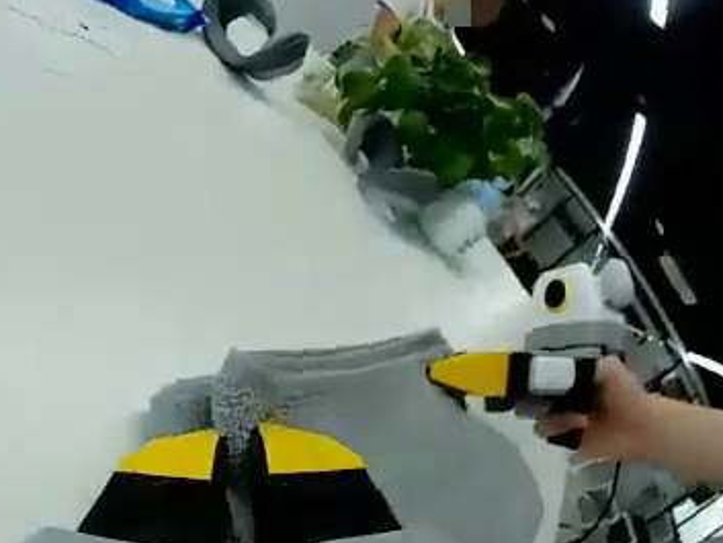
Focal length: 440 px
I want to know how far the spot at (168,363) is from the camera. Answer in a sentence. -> From the lens, the spot at (168,363) is about 6.1 inches away.
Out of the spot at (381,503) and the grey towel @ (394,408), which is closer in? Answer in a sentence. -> Of the two, the spot at (381,503) and the grey towel @ (394,408), the one nearest the camera is the spot at (381,503).
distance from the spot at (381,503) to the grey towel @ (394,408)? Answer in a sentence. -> From the spot at (381,503) to the grey towel @ (394,408) it is 5.7 inches.
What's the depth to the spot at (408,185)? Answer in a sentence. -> Relative to the camera, the spot at (408,185) sits at a depth of 21.9 inches.
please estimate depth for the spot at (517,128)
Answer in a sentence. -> The spot at (517,128) lies at roughly 25.5 inches from the camera.
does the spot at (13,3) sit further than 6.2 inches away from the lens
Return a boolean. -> true
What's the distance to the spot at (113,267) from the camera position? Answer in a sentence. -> From the lens, the spot at (113,267) is about 6.3 inches away.
